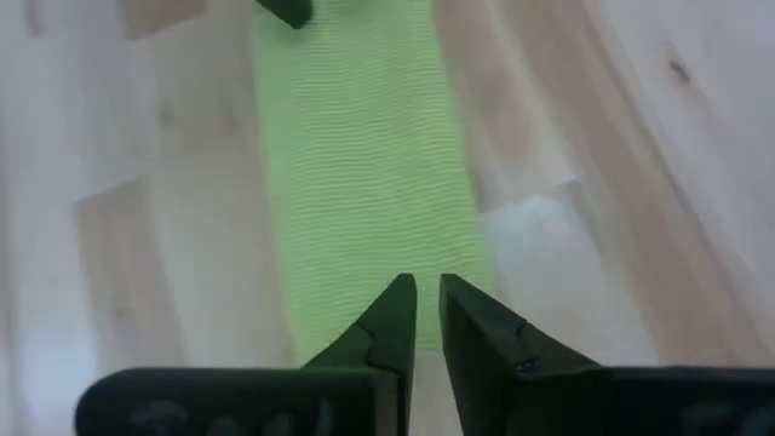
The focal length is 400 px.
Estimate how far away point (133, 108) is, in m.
0.19
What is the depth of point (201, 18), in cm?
19.8
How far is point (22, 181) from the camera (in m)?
0.19
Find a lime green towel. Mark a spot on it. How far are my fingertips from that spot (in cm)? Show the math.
Where the fingertips would meet: pixel (427, 287), depth ≈ 10.9 cm
Lime green towel: pixel (375, 210), depth ≈ 16.6 cm
Ahead = object depth - fingertip depth = 16.6 - 10.9 = 5.7 cm
Right of the fingertips ≈ -1.6 cm
Down from the fingertips ≈ -2.3 cm
Straight-line distance = √(ahead² + right² + down²) = √(5.7² + (-1.6)² + (-2.3)²) = 6.4 cm
